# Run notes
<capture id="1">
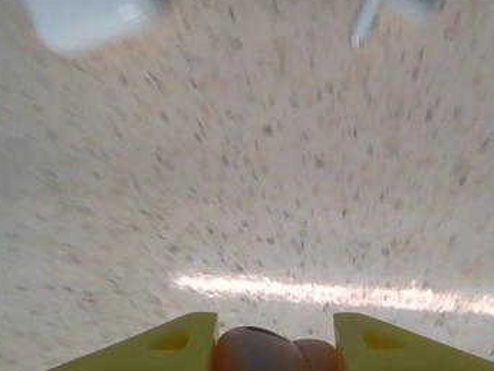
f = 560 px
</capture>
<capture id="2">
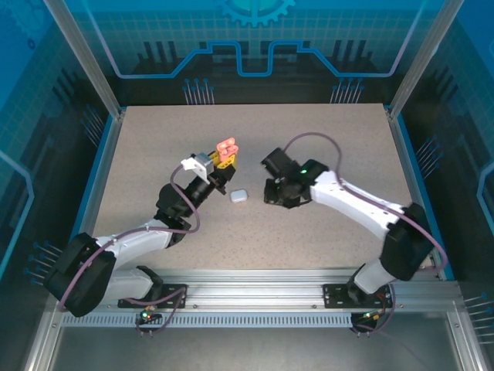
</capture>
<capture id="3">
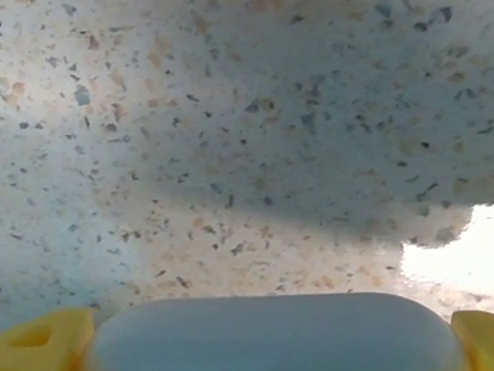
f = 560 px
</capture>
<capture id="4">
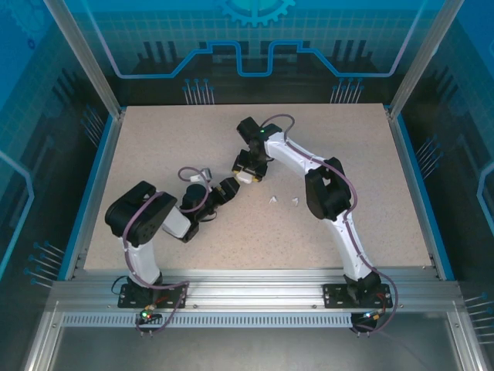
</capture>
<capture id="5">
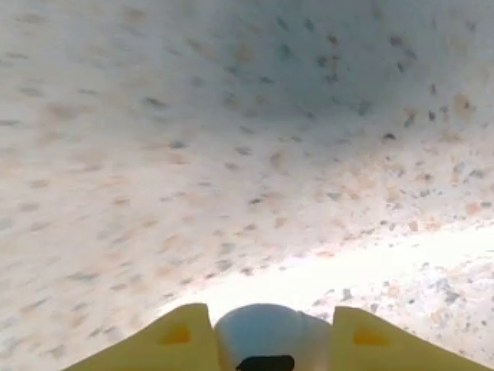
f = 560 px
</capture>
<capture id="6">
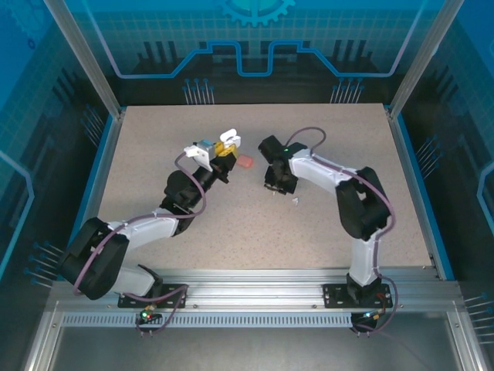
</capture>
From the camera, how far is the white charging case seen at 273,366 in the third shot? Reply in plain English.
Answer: The depth is 7.4 cm.
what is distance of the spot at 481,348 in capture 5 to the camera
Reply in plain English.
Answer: It's 13.5 cm away.
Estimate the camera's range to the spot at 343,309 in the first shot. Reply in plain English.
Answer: Looks like 23.4 cm.
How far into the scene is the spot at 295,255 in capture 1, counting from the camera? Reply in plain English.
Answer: Approximately 23.5 cm.
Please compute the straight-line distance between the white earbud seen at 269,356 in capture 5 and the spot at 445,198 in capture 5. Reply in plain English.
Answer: They're about 5.7 cm apart.
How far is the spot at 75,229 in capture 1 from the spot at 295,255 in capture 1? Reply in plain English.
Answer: The distance is about 10.6 cm.
